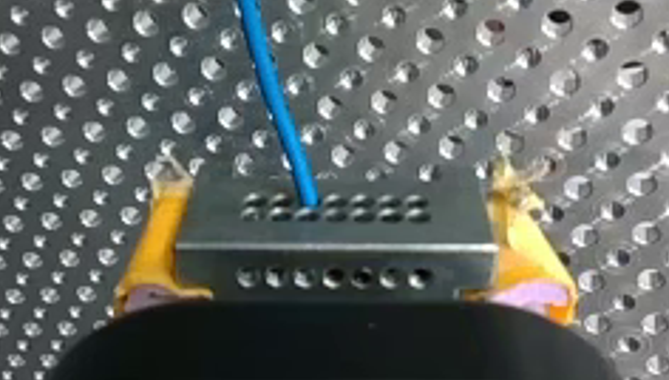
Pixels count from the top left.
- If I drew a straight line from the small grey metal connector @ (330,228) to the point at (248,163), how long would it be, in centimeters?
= 21.1
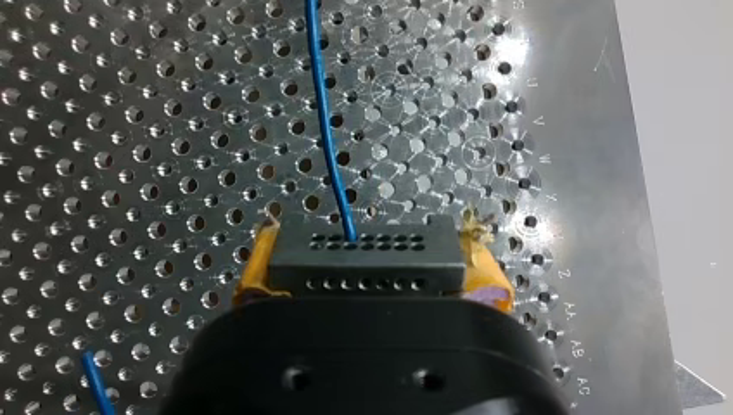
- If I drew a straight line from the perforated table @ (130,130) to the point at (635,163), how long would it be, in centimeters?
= 26.3
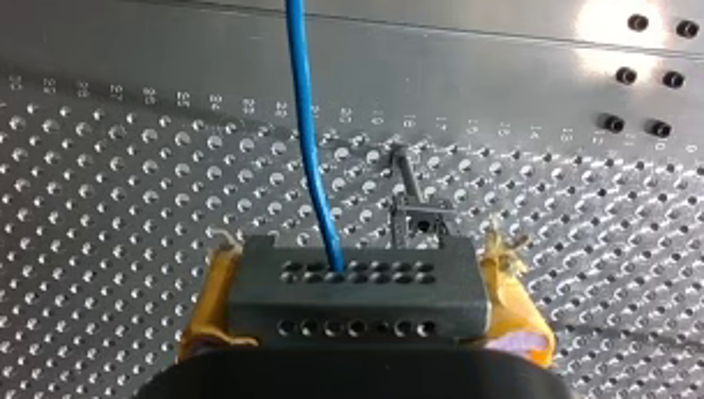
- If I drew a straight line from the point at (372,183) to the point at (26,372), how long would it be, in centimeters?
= 28.0
